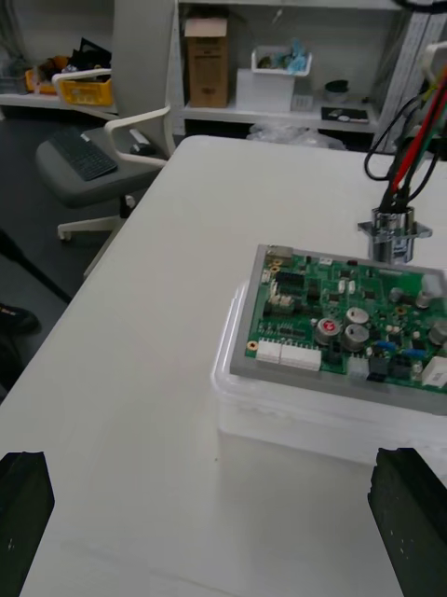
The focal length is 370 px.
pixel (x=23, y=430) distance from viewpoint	40.3 cm
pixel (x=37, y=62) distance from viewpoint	275.1 cm
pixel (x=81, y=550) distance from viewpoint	32.7 cm
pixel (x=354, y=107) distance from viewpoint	248.5 cm
